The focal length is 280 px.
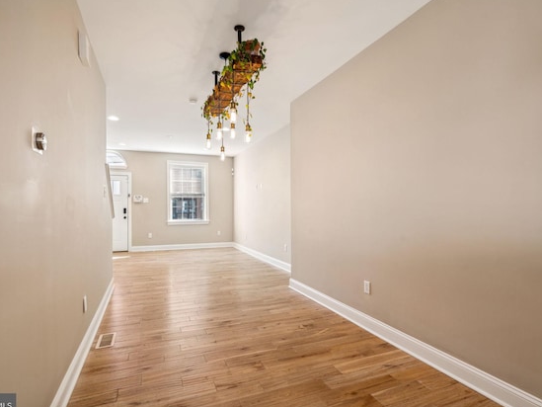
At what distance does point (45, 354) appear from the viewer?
1.38m

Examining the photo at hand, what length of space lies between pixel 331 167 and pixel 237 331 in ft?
6.49

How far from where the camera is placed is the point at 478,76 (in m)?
1.83

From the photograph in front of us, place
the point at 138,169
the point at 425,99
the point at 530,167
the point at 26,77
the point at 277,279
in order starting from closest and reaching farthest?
the point at 26,77
the point at 530,167
the point at 425,99
the point at 277,279
the point at 138,169

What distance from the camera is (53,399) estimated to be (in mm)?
1477

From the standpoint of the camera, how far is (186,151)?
753 cm

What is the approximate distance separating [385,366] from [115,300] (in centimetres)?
311

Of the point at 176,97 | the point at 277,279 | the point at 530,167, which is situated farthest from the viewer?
the point at 277,279

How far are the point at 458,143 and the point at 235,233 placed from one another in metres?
6.84

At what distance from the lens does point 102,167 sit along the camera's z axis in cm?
310

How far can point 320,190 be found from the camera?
3.41 metres

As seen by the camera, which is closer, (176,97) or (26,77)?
(26,77)

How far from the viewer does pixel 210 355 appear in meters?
2.20

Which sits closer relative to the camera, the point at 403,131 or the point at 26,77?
the point at 26,77

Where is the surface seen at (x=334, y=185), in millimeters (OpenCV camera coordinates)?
(701, -203, 3174)

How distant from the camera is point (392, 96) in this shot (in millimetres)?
2448

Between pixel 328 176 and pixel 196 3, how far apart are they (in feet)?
6.75

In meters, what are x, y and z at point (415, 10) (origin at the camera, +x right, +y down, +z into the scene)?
(1.11, -1.48, 2.22)

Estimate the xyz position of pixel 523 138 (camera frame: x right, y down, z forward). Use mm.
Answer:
(1410, -361, 1621)

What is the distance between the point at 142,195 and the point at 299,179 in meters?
5.28

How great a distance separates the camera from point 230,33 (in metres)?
2.42

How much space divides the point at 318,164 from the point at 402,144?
120 centimetres
